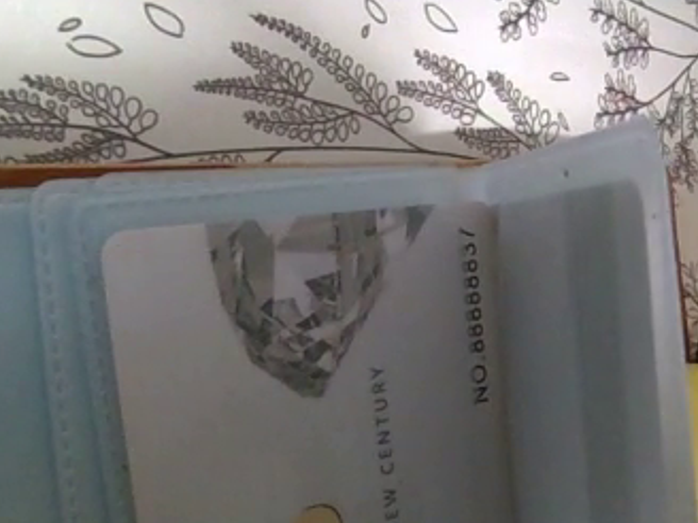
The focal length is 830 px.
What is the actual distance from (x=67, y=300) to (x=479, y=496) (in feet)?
0.184

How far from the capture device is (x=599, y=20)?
0.161m

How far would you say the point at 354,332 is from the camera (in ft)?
0.326

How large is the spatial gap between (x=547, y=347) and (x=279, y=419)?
3.3cm

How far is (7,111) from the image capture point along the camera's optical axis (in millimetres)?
98

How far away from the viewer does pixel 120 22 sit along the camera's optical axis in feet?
0.349

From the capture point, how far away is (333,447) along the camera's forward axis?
97mm

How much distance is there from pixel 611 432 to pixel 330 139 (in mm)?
60

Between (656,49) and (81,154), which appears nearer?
(81,154)

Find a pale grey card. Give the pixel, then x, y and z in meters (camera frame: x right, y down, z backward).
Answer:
(328, 500), at (-0.002, 0.028, -0.097)

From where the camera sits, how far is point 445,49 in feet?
0.451

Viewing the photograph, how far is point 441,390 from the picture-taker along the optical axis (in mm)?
104

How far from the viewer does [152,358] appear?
0.090 meters

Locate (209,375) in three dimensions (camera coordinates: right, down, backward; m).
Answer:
(-0.015, 0.013, -0.092)

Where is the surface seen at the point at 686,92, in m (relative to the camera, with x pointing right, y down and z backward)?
(0.073, -0.036, -0.177)

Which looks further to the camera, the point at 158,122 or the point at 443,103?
the point at 443,103

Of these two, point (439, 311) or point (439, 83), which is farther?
point (439, 83)
